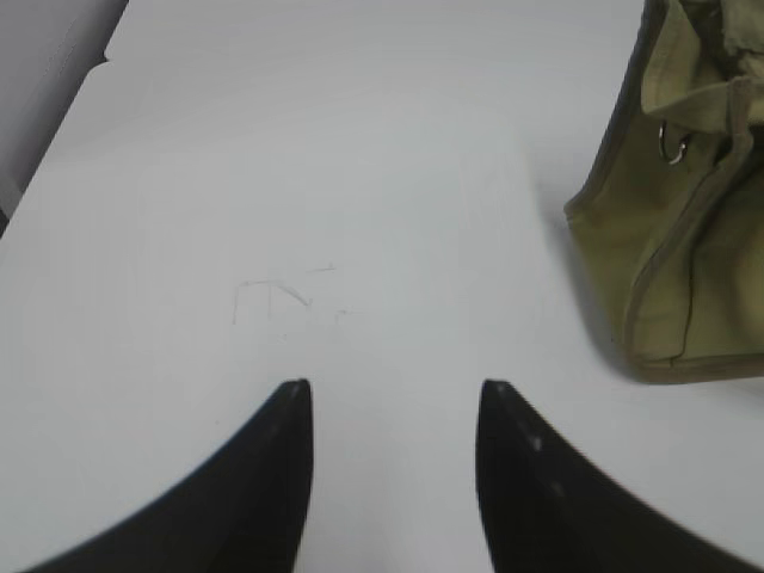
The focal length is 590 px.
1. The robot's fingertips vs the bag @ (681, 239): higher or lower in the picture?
lower
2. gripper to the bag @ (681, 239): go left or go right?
right
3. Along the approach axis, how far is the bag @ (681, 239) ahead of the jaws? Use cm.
20.6 cm
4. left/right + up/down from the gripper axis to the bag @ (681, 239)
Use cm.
right: 15.8 cm / down: 2.5 cm
